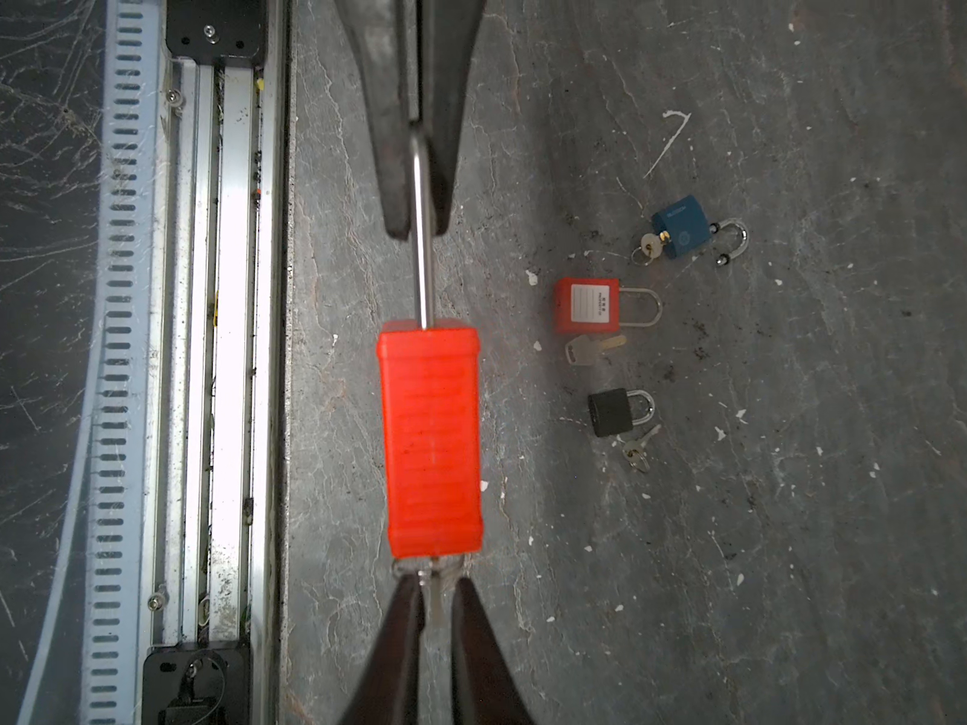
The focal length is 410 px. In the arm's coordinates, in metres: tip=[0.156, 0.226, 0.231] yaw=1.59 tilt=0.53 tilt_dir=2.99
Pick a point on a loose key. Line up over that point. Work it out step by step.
Loose key: at (590, 348)
Where the gripper would land: (403, 448)
Error right in the picture ~ 0.152 m
Error up in the picture ~ 0.073 m
Picture right, in the arm's axes = (cos(yaw), sin(yaw)) = (cos(1.59), sin(1.59)) = (-0.019, 1.000)
Picture up, in the arm's axes = (-sin(yaw), cos(yaw)) = (-1.000, -0.019)
Move = error right * picture right + error up * picture up = 0.152 * (-0.019, 1.000) + 0.073 * (-1.000, -0.019) = (-0.076, 0.151) m
Goal = tip + move = (0.156, 0.226) + (-0.076, 0.151) = (0.080, 0.377) m
Length of the move = sqrt((-0.076)**2 + 0.151**2) = 0.169 m
Lined up already (within 0.02 m)? 0.169 >= 0.02, so no
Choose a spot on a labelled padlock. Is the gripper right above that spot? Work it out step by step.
Labelled padlock: at (584, 306)
Where the gripper would land: (403, 448)
Error right in the picture ~ 0.138 m
Error up in the picture ~ 0.101 m
Picture right, in the arm's axes = (cos(yaw), sin(yaw)) = (cos(1.59), sin(1.59)) = (-0.019, 1.000)
Picture up, in the arm's axes = (-sin(yaw), cos(yaw)) = (-1.000, -0.019)
Move = error right * picture right + error up * picture up = 0.138 * (-0.019, 1.000) + 0.101 * (-1.000, -0.019) = (-0.104, 0.136) m
Goal = tip + move = (0.156, 0.226) + (-0.104, 0.136) = (0.052, 0.362) m
Length of the move = sqrt((-0.104)**2 + 0.136**2) = 0.171 m
Lined up (within 0.02 m)? 0.171 >= 0.02, so no
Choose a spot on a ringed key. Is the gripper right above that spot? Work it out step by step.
Ringed key: at (638, 448)
Where the gripper would land: (403, 448)
Error right in the picture ~ 0.190 m
Error up in the picture ~ -0.003 m
Picture right, in the arm's axes = (cos(yaw), sin(yaw)) = (cos(1.59), sin(1.59)) = (-0.019, 1.000)
Picture up, in the arm's axes = (-sin(yaw), cos(yaw)) = (-1.000, -0.019)
Move = error right * picture right + error up * picture up = 0.190 * (-0.019, 1.000) + (-0.003) * (-1.000, -0.019) = (-0.001, 0.190) m
Goal = tip + move = (0.156, 0.226) + (-0.001, 0.190) = (0.155, 0.416) m
Length of the move = sqrt((-0.001)**2 + 0.190**2) = 0.190 m
Lined up (within 0.02 m)? 0.190 >= 0.02, so no
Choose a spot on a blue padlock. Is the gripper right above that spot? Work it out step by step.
Blue padlock: at (683, 225)
Where the gripper would land: (403, 448)
Error right in the picture ~ 0.226 m
Error up in the picture ~ 0.167 m
Picture right, in the arm's axes = (cos(yaw), sin(yaw)) = (cos(1.59), sin(1.59)) = (-0.019, 1.000)
Picture up, in the arm's axes = (-sin(yaw), cos(yaw)) = (-1.000, -0.019)
Move = error right * picture right + error up * picture up = 0.226 * (-0.019, 1.000) + 0.167 * (-1.000, -0.019) = (-0.171, 0.223) m
Goal = tip + move = (0.156, 0.226) + (-0.171, 0.223) = (-0.015, 0.449) m
Length of the move = sqrt((-0.171)**2 + 0.223**2) = 0.281 m
Lined up (within 0.02 m)? 0.281 >= 0.02, so no
